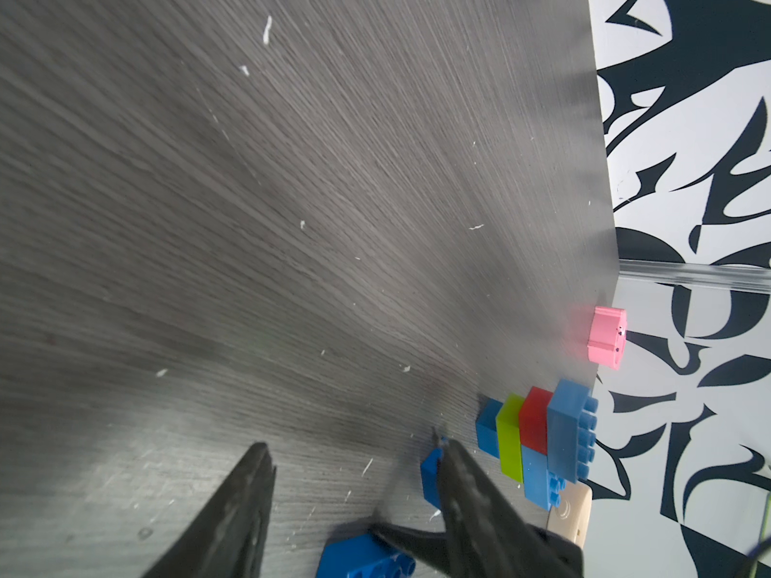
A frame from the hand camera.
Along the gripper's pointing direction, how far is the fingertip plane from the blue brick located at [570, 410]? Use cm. Roughly 9.8cm
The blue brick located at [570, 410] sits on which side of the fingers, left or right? Right
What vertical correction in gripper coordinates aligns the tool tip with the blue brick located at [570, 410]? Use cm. Down 9.0cm
